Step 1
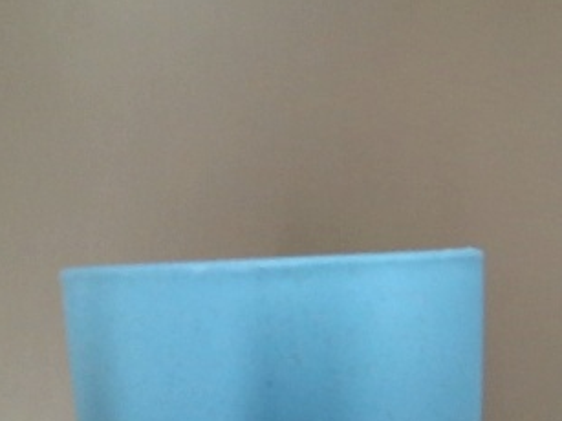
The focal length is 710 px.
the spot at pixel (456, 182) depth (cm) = 50.8
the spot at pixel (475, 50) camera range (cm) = 55.1
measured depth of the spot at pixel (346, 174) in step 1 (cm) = 49.9
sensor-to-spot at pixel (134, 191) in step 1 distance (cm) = 47.5
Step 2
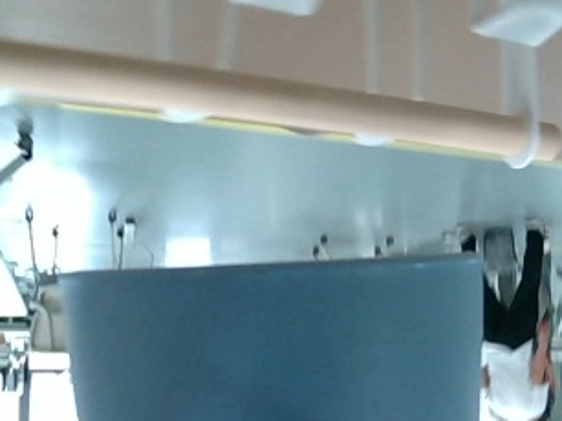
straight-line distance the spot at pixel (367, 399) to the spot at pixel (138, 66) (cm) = 13.4
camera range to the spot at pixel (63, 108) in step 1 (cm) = 48.9
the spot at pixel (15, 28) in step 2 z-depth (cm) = 53.5
